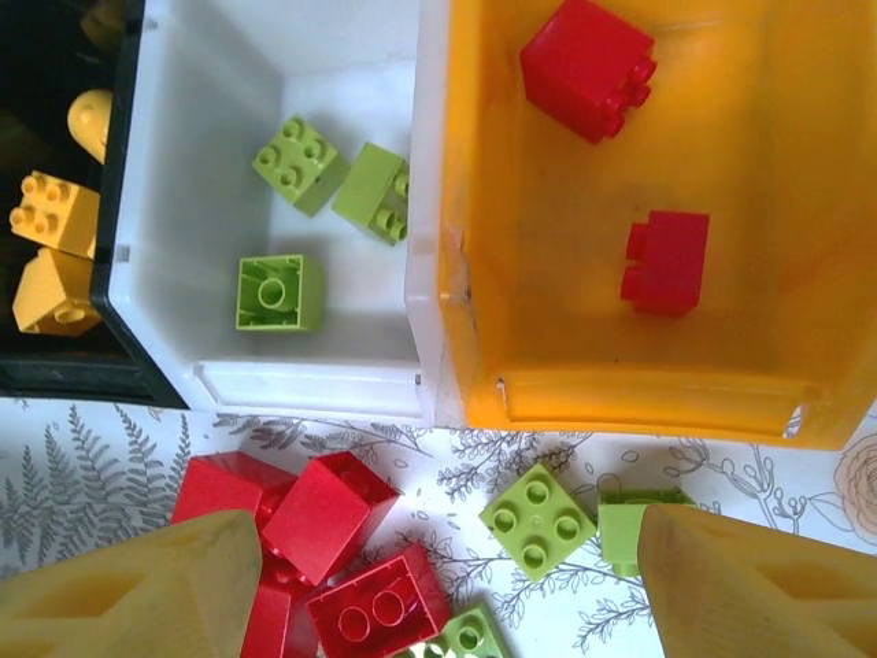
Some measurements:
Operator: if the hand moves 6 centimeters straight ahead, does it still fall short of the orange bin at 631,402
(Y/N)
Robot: Y
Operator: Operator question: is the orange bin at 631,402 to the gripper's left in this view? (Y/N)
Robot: N
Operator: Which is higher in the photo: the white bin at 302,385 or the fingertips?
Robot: The white bin at 302,385
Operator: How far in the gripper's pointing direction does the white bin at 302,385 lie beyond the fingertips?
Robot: 10.7 centimeters
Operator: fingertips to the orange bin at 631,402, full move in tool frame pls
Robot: Right: 6.1 centimeters / down: 2.3 centimeters / forward: 7.7 centimeters
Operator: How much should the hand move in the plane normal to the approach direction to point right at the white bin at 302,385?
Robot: Left: 5.4 centimeters / down: 3.5 centimeters
